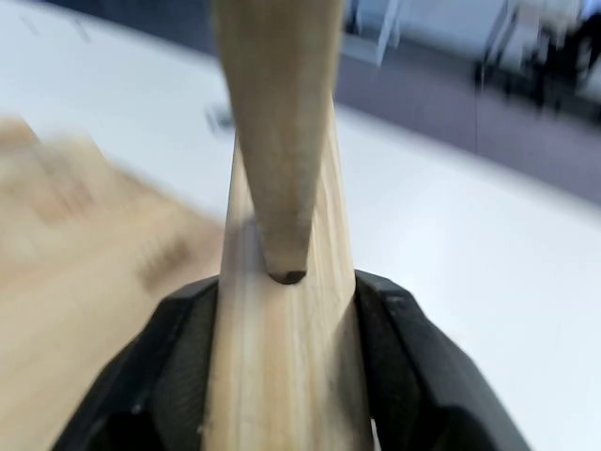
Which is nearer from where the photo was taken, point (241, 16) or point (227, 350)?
point (241, 16)

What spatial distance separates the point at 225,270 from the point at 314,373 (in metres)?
0.039

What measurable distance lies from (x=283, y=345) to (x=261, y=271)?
0.022m

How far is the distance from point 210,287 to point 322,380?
0.128 ft

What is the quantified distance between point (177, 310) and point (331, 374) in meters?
0.041

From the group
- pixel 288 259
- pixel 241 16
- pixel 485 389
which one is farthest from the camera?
pixel 288 259

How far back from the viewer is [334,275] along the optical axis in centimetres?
8.6

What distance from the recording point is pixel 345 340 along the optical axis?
0.251 feet

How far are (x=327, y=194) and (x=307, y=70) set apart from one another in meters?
0.068

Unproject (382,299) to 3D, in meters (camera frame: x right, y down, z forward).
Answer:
(0.021, 0.013, 0.069)

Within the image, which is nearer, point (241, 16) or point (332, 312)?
point (241, 16)

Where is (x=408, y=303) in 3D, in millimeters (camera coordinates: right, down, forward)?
(26, 14, 68)

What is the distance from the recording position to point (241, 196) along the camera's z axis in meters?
0.100

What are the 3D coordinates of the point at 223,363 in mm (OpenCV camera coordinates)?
(-19, 31, 74)

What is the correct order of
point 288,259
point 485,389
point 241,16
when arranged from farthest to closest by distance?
1. point 288,259
2. point 485,389
3. point 241,16

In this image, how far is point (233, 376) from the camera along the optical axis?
7.3 cm

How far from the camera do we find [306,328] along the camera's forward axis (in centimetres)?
7.8

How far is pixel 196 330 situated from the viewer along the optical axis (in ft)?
0.225

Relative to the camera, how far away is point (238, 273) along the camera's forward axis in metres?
0.086

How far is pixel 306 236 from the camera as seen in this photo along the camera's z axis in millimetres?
66

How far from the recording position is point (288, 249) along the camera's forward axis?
7.0 cm

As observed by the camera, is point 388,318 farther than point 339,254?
No

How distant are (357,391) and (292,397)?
0.053 feet
